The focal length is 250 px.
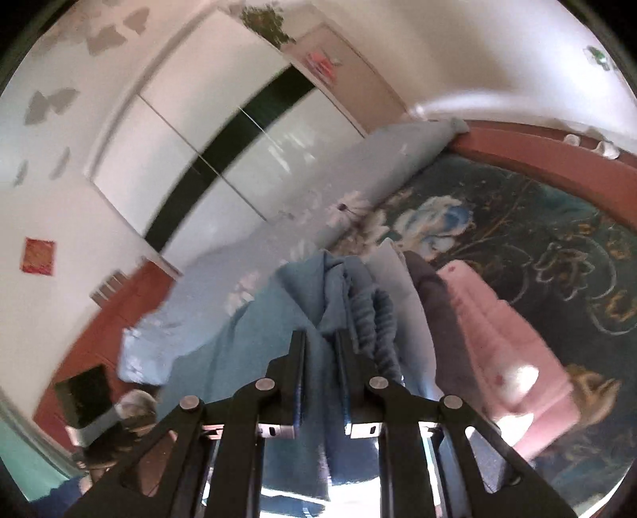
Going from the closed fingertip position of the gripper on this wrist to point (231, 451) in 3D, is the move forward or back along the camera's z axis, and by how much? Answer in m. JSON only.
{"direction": "back", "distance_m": 0.080}

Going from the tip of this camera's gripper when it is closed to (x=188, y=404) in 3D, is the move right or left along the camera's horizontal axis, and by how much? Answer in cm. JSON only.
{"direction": "left", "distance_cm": 4.3}

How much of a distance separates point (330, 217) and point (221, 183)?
58.59 inches

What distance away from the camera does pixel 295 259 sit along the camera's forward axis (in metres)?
0.69

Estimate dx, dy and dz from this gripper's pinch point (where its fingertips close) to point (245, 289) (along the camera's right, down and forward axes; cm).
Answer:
(-25.2, 1.4, 69.4)

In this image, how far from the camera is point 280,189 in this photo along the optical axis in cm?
180.5

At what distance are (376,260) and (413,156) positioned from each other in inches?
20.71

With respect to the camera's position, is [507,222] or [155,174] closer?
[507,222]

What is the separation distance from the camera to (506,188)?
0.30 metres

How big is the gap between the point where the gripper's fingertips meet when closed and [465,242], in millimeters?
300

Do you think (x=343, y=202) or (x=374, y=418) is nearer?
(x=374, y=418)

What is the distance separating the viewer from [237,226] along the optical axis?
195.0 cm

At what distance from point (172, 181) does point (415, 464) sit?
225.9cm

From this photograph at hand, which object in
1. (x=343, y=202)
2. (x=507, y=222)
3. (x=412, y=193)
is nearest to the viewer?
(x=507, y=222)

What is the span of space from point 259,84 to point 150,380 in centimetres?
207.1

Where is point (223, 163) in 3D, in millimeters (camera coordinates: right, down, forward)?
(-740, -872, 1679)

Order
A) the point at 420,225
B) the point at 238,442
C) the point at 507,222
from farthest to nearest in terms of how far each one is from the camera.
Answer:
the point at 420,225, the point at 507,222, the point at 238,442

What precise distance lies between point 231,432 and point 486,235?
36.7cm

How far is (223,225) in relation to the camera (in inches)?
76.49

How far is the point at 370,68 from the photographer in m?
2.23

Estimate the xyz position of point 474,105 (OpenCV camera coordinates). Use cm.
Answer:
(135.3, -145.2, 138.5)

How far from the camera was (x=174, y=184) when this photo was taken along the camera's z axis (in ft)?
5.69

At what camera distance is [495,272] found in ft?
0.79

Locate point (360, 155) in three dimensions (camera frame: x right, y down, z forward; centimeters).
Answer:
(18.5, -51.3, 95.6)

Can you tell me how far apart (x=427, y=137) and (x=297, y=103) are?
1.35 metres

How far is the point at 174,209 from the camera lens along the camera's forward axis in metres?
1.85
